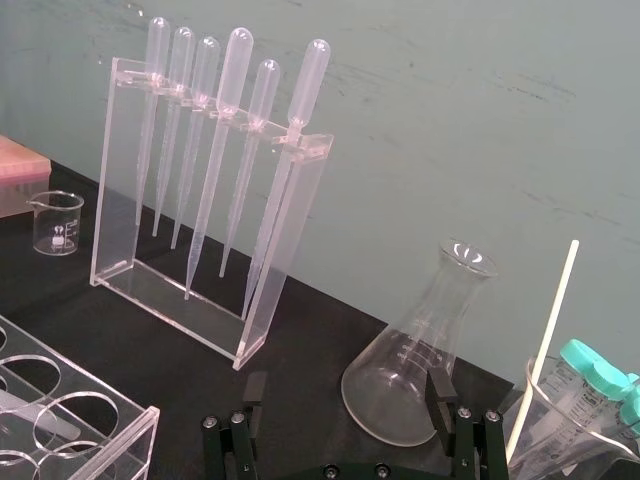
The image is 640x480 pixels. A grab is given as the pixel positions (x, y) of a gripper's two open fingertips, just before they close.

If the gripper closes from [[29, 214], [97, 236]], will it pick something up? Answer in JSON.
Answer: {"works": true}

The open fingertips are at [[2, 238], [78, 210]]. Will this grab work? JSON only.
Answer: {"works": true}

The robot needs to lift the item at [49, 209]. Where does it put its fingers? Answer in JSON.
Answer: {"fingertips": [[12, 226], [94, 230]]}

